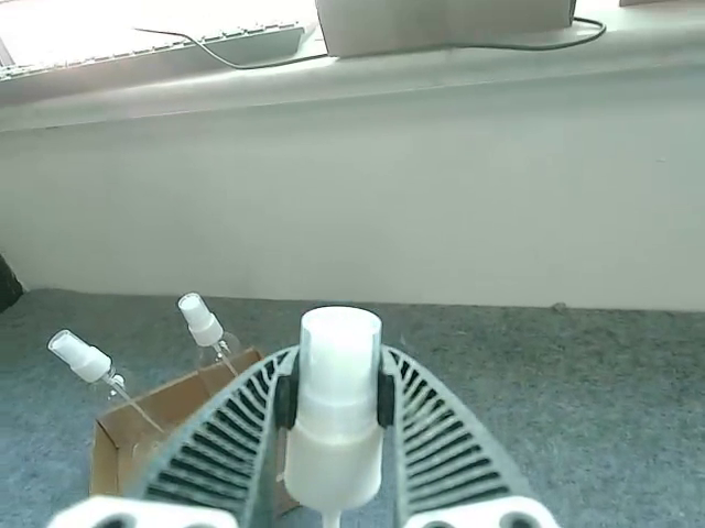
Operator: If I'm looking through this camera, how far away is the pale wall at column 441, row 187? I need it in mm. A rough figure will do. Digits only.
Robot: 466
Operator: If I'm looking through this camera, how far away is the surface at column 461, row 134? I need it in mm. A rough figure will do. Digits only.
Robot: 431
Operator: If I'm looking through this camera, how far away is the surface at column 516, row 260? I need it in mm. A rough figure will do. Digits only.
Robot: 491
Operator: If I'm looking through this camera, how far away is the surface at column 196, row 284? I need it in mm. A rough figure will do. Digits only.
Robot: 638
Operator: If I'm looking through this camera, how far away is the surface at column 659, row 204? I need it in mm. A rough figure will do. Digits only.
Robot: 422
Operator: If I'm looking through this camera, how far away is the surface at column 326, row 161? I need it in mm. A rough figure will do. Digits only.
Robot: 482
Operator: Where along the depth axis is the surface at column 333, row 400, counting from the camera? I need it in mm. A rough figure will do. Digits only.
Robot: 118
